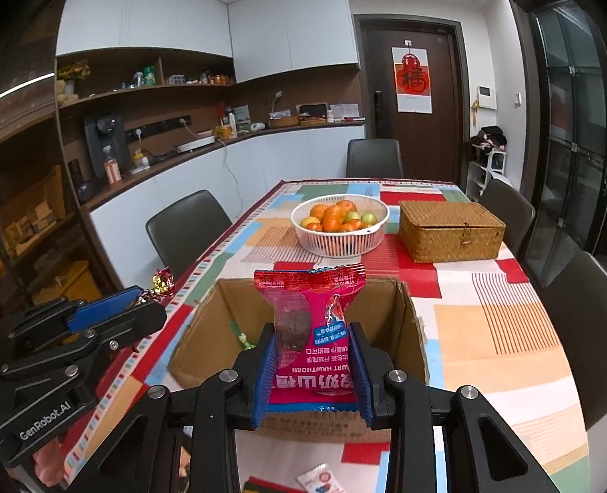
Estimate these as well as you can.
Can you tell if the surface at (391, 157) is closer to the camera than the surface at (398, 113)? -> yes
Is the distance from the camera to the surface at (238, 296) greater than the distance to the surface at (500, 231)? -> no
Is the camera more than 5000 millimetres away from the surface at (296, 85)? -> no
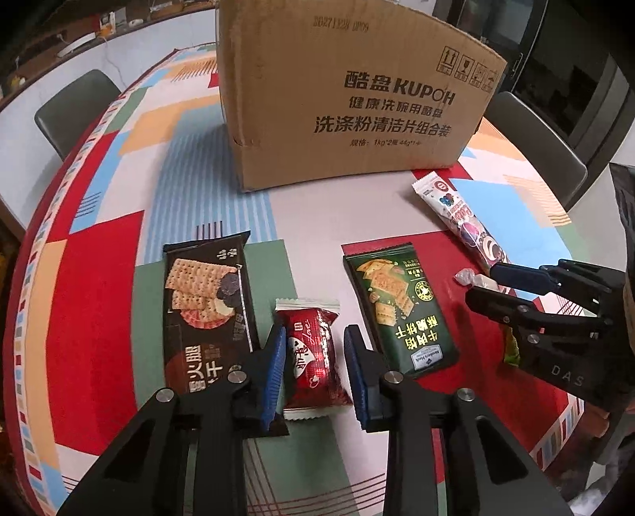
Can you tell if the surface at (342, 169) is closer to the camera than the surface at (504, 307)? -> no
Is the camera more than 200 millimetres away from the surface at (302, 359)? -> no
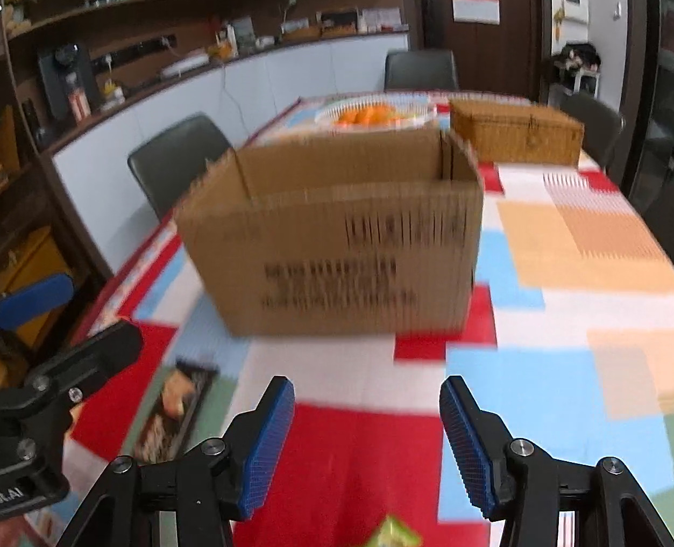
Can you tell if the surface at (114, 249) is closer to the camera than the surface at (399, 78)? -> yes
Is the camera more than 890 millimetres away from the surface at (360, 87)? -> yes
